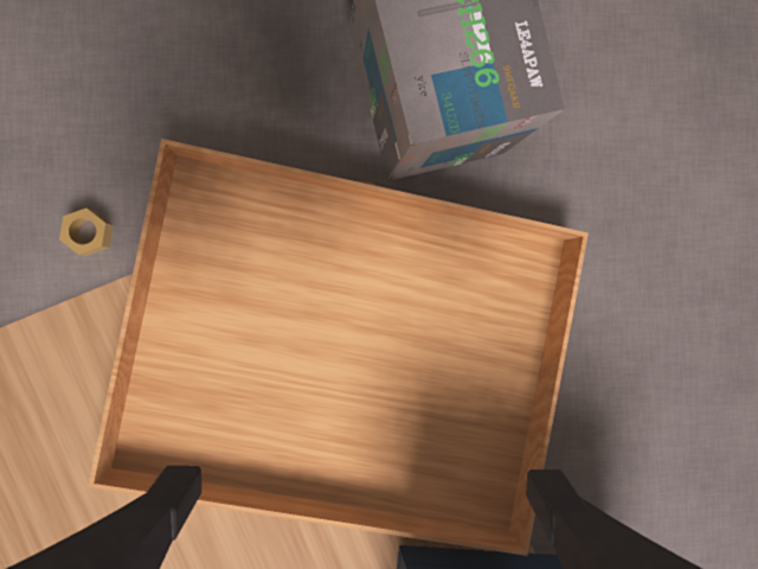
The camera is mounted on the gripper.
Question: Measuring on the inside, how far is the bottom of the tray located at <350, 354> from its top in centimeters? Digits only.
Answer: 1.8

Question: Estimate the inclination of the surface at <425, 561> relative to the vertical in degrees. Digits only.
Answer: 0

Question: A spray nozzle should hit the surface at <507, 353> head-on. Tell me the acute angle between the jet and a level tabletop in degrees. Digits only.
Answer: 90

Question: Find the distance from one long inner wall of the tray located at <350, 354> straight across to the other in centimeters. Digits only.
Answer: 12.9

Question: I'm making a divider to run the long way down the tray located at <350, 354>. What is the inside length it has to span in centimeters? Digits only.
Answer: 16.8

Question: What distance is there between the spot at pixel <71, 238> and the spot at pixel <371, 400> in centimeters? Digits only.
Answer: 13.6

